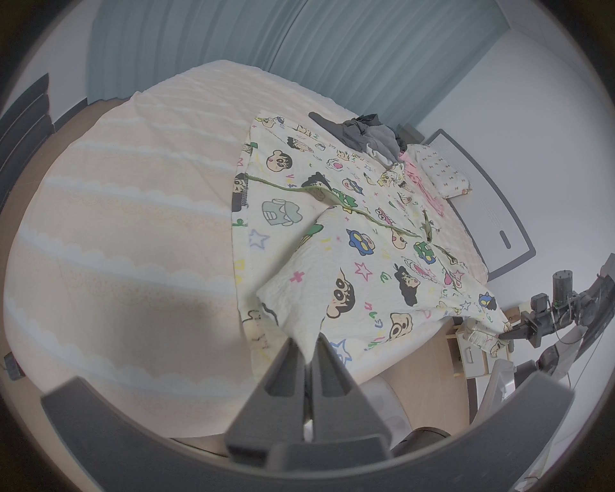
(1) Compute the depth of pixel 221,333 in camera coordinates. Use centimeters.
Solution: Maybe 10.2 centimeters.
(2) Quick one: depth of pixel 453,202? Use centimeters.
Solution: It's about 115.3 centimeters away.
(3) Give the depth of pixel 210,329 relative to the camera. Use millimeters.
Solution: The camera is 100 millimeters from pixel 210,329.
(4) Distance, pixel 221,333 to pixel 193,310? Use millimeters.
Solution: It's about 26 millimeters.
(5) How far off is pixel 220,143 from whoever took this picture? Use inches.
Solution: Around 8.1 inches.
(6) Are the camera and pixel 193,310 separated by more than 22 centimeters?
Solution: No
